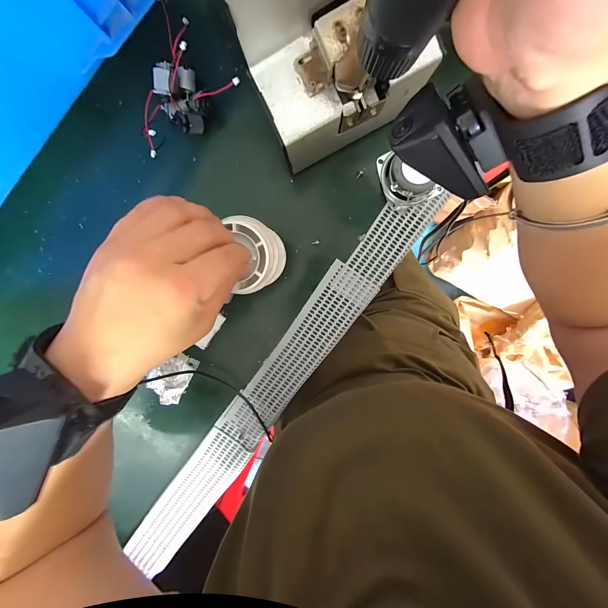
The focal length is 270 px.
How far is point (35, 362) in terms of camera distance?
0.475 ft

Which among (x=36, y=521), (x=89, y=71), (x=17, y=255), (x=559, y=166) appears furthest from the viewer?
(x=17, y=255)

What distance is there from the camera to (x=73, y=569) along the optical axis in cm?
20.2

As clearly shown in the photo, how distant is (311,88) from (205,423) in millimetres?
346

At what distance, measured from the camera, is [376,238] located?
28.2cm

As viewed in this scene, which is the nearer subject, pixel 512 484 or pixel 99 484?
pixel 512 484

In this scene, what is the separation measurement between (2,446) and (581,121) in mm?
251

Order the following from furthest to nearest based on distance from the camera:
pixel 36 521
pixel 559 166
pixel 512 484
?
1. pixel 36 521
2. pixel 512 484
3. pixel 559 166

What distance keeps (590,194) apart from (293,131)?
174mm

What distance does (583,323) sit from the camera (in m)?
0.187

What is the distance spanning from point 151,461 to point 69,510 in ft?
0.477

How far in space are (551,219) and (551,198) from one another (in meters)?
0.012

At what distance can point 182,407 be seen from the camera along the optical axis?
327mm

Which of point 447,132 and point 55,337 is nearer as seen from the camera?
point 447,132

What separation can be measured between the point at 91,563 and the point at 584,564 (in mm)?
314

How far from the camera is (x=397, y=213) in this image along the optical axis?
27.7cm

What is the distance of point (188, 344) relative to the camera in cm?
17.3

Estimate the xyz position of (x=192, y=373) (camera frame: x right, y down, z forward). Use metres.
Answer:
(-0.130, 0.081, 0.316)

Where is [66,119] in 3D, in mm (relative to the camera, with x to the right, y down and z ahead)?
(-218, -169, 250)

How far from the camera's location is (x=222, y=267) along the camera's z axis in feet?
0.533

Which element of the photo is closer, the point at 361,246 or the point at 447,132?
the point at 447,132

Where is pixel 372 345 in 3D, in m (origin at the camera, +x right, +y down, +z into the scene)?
(0.090, 0.054, 0.357)

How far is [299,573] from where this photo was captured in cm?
15.9
